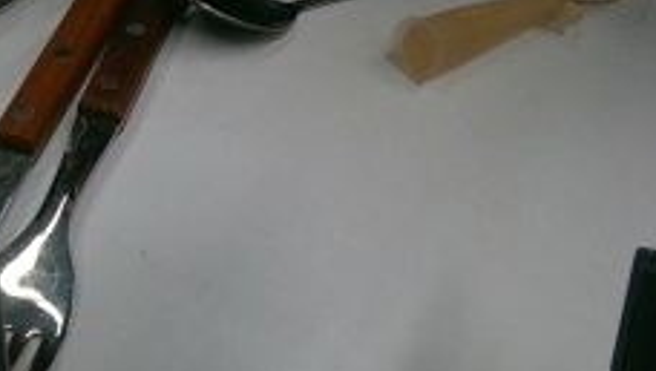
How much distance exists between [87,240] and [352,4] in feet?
0.461

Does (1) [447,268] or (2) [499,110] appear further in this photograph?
(2) [499,110]

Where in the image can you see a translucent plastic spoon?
(522, 12)

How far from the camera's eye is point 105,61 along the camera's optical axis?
0.181 metres

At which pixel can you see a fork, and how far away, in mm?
[38,277], 138 mm

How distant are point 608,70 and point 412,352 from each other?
0.148 m

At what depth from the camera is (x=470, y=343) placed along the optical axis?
0.153 meters

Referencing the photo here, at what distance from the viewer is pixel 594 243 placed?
0.183 metres

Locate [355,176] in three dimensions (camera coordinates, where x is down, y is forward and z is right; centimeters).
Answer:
(-0.2, 18.2, 0.7)

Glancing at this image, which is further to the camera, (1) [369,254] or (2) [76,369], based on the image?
(1) [369,254]

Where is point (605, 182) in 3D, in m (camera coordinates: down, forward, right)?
(0.000, 0.201, 0.083)

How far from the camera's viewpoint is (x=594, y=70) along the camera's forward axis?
9.45 inches

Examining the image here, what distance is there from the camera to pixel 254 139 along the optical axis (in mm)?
184

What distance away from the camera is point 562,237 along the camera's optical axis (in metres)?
0.182

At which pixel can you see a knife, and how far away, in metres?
(21, 142), 0.157 metres

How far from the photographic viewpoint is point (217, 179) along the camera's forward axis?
6.74 inches

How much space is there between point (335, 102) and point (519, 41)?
0.278 ft

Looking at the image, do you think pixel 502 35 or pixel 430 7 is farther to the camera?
pixel 430 7

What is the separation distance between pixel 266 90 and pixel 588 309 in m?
0.111

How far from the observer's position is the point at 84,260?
14.6 cm
